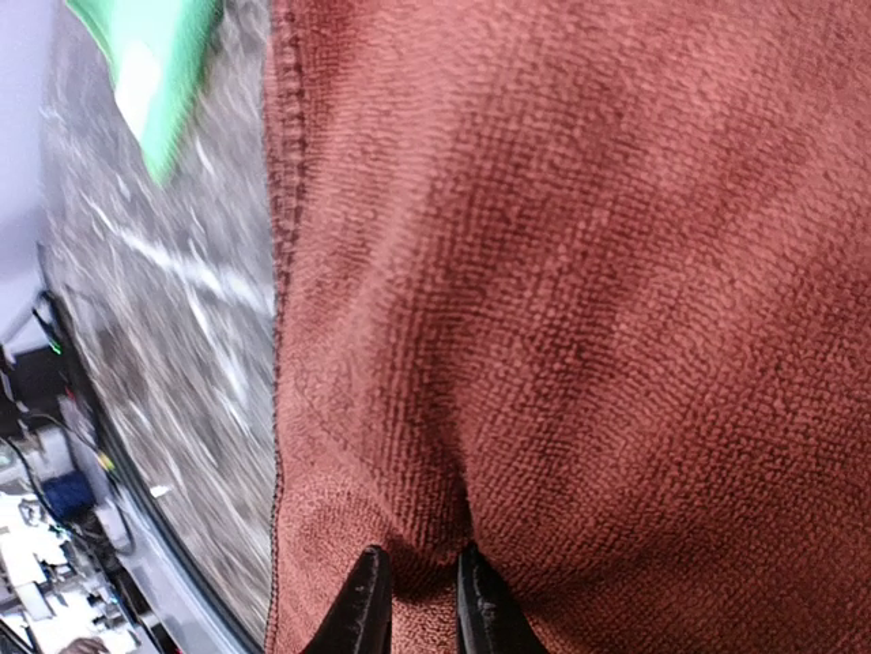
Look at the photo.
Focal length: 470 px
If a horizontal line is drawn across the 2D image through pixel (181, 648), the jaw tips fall above it.
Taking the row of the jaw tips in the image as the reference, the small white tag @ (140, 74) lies above it.
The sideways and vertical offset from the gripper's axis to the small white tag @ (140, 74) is 11.2 centimeters left and 11.6 centimeters up.
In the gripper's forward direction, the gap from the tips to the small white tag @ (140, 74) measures 10.9 centimeters.
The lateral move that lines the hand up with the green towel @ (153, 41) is 10.2 centimeters left.
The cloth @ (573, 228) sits 7.6 centimeters from the gripper's fingertips.
